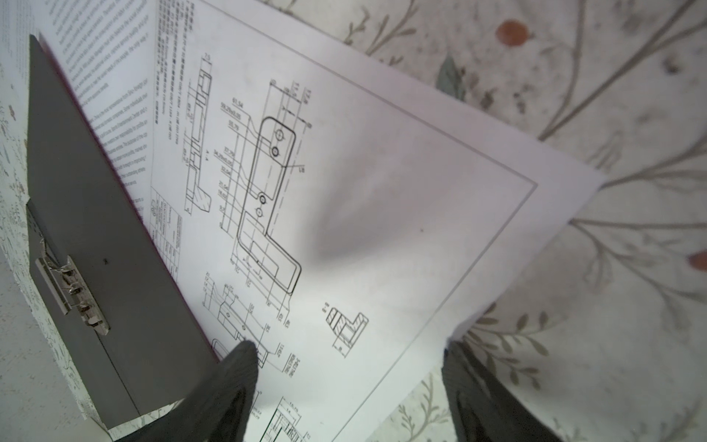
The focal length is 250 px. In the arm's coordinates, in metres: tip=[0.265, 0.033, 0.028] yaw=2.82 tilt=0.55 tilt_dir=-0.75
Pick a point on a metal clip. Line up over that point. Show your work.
Metal clip: pixel (64, 281)
Spot straight below the gripper: (370, 324)
Offset right in the picture ≈ -0.401 m
Offset up in the picture ≈ -0.077 m, ignoring height (the point only appears above the landing spot because of the viewpoint)
Picture right, in the arm's axes = (cos(yaw), sin(yaw)) = (cos(2.82), sin(2.82)) = (-0.949, 0.316)
Picture up, in the arm's axes = (-sin(yaw), cos(yaw)) = (-0.316, -0.949)
Move = offset right × picture right + offset up × picture up = -0.401 × (-0.949, 0.316) + (-0.077) × (-0.316, -0.949) = (0.405, -0.054) m
Goal = tip + move = (0.265, 0.033) + (0.405, -0.054) = (0.670, -0.021) m
Length of the move = √(0.405² + (-0.054)²) = 0.409 m
Lined up to begin with (within 0.02 m)? 0.409 ≥ 0.02, so no
